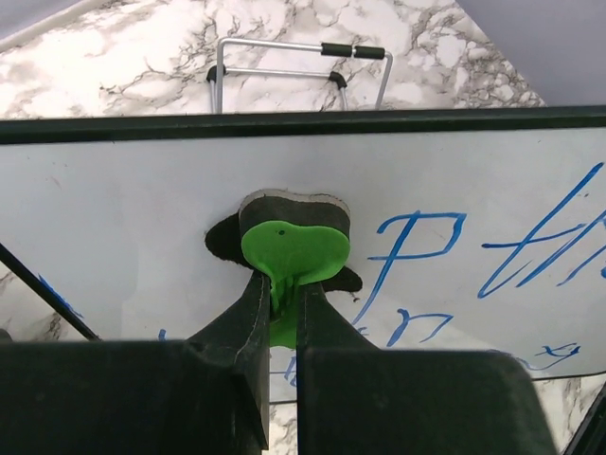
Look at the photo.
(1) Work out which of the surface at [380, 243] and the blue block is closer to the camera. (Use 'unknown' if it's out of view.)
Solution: unknown
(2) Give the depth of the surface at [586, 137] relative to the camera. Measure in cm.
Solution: 11.5
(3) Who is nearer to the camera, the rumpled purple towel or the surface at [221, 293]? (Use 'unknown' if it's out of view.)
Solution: unknown
